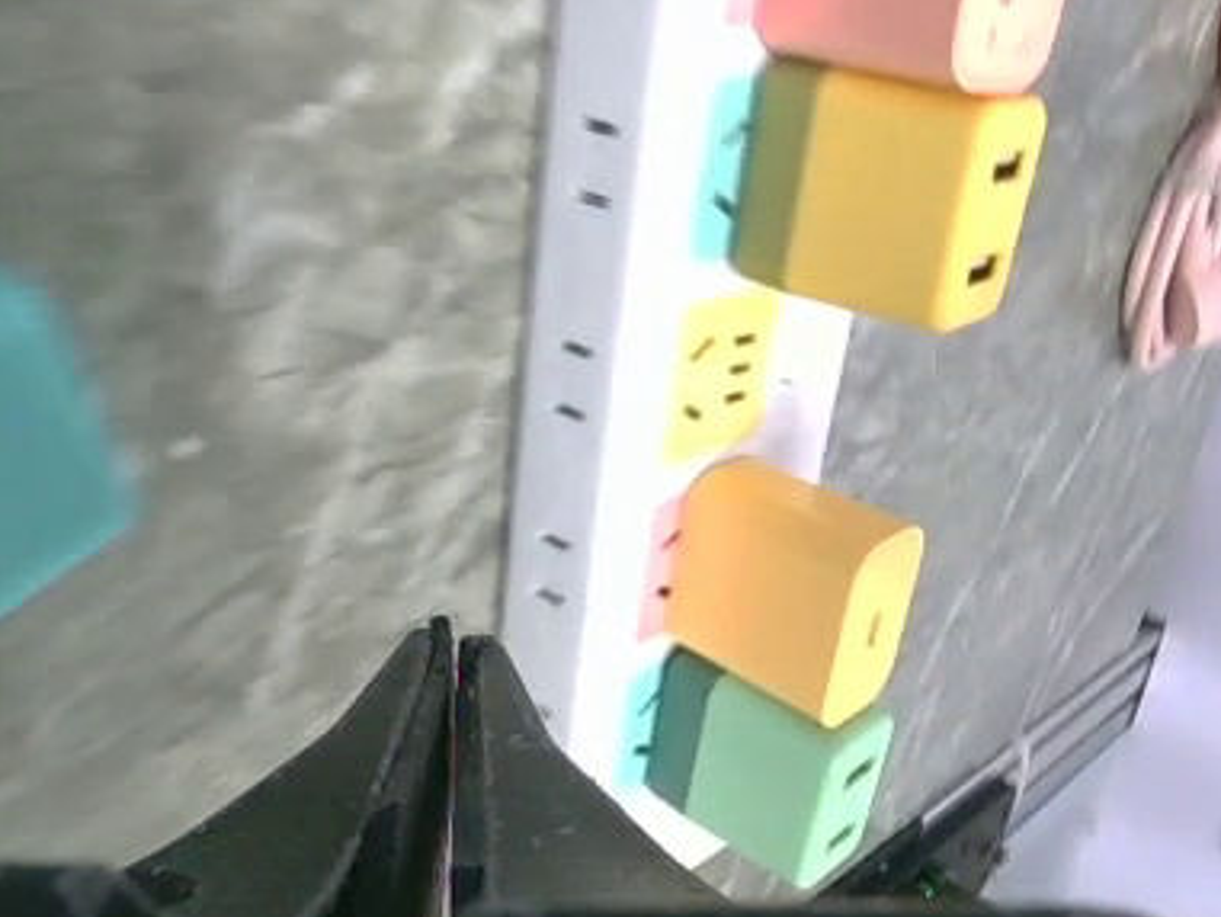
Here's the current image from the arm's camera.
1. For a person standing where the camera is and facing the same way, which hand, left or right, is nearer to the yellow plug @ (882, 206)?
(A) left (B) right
B
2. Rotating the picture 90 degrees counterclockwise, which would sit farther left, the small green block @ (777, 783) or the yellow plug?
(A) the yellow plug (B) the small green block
A
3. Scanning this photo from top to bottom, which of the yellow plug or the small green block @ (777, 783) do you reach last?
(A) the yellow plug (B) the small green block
B
